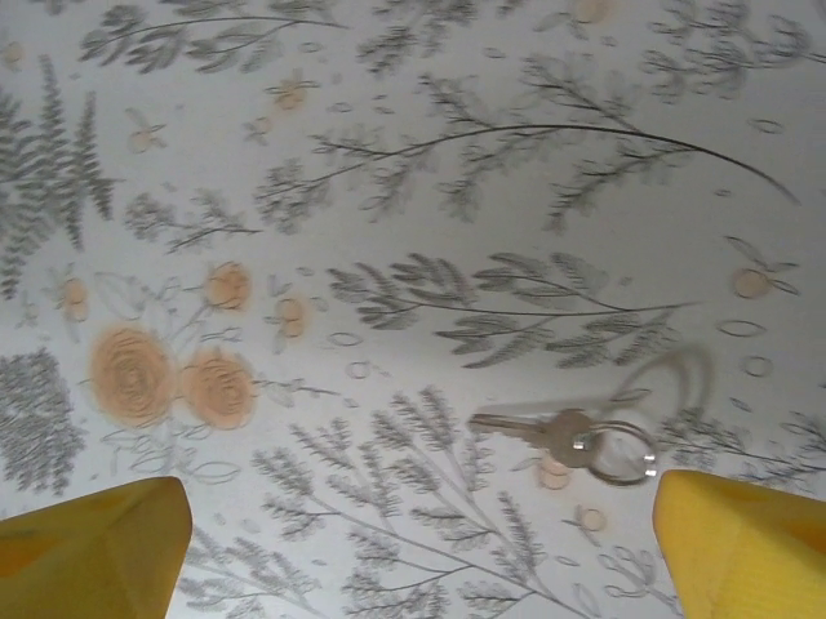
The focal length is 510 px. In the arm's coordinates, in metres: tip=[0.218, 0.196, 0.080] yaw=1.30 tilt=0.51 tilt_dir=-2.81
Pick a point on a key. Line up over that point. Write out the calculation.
Key: pixel (565, 437)
Going straight down, the gripper lands at: (485, 416)
Gap right in the picture ≈ 0.024 m
Gap up in the picture ≈ -0.006 m
Picture right, in the arm's axes = (cos(yaw), sin(yaw)) = (cos(1.30), sin(1.30)) = (0.267, 0.964)
Picture up, in the arm's axes = (-sin(yaw), cos(yaw)) = (-0.964, 0.267)
Move = gap right * picture right + gap up * picture up = 0.024 * (0.267, 0.964) + (-0.006) * (-0.964, 0.267) = (0.012, 0.022) m
Target = tip + move = (0.218, 0.196) + (0.012, 0.022) = (0.230, 0.218) m
Distance to move = sqrt(0.012^2 + 0.022^2) = 0.025 m
Lined up before the move (within 0.02 m)? 0.025 >= 0.02, so no
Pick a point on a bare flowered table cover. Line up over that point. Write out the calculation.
Bare flowered table cover: pixel (307, 231)
Going straight down, the gripper lands at: (485, 416)
Gap right in the picture ≈ -0.058 m
Gap up in the picture ≈ 0.061 m
Picture right, in the arm's axes = (cos(yaw), sin(yaw)) = (cos(1.30), sin(1.30)) = (0.267, 0.964)
Picture up, in the arm's axes = (-sin(yaw), cos(yaw)) = (-0.964, 0.267)
Move = gap right * picture right + gap up * picture up = -0.058 * (0.267, 0.964) + 0.061 * (-0.964, 0.267) = (-0.074, -0.040) m
Target = tip + move = (0.218, 0.196) + (-0.074, -0.040) = (0.144, 0.156) m
Distance to move = sqrt((-0.074)^2 + (-0.040)^2) = 0.084 m
Lined up before the move (within 0.02 m)? 0.084 >= 0.02, so no
